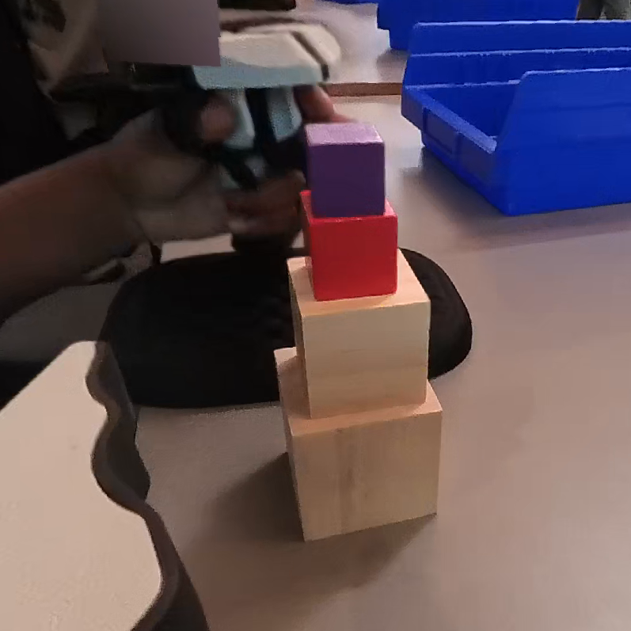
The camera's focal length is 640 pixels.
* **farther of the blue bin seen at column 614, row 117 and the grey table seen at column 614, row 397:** blue bin
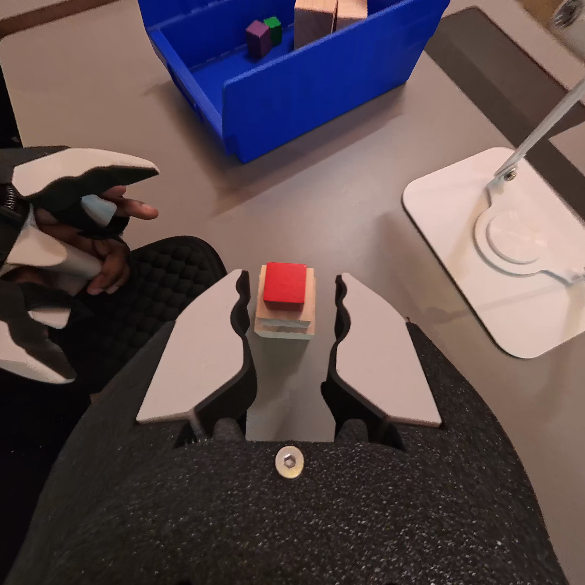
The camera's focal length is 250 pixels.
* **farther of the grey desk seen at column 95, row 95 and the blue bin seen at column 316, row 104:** grey desk
